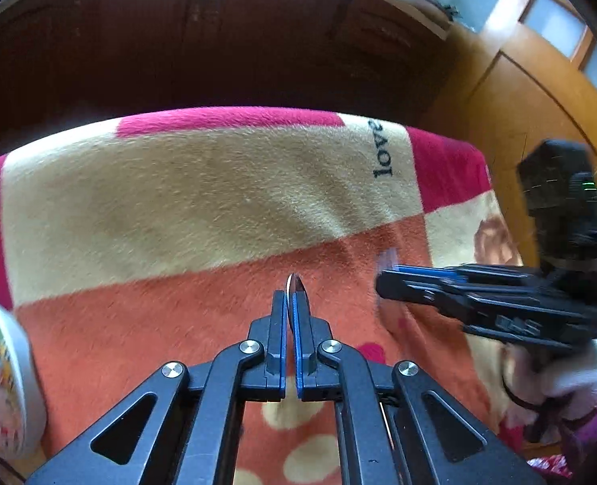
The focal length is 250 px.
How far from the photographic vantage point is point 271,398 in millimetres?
67

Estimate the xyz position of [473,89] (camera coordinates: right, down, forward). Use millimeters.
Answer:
(688, -586, 637)

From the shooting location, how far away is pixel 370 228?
183 millimetres

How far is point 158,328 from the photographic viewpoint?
4.35 inches

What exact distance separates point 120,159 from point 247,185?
0.08 meters

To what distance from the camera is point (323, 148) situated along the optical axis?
0.17 metres

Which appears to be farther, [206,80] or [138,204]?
[206,80]

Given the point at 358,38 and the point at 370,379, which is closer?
the point at 370,379

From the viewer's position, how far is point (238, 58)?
592 millimetres

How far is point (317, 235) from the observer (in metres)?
0.16

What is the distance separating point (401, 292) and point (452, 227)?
0.15 meters

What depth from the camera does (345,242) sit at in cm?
17.3

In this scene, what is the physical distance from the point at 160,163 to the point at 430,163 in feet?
0.81

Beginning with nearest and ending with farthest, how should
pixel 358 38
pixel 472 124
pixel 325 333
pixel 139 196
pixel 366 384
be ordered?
pixel 366 384
pixel 325 333
pixel 139 196
pixel 358 38
pixel 472 124

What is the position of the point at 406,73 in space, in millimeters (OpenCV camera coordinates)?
(456, -691, 774)

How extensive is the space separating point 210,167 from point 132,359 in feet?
0.38

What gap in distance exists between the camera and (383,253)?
0.604 feet

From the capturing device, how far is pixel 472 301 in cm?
10.8

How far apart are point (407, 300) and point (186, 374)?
0.14m

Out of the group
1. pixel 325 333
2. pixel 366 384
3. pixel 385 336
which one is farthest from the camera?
pixel 385 336

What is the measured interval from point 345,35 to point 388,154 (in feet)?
2.40

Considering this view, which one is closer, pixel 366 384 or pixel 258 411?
pixel 366 384

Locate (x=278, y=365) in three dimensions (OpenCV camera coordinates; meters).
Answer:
(-0.006, 0.040, 0.073)
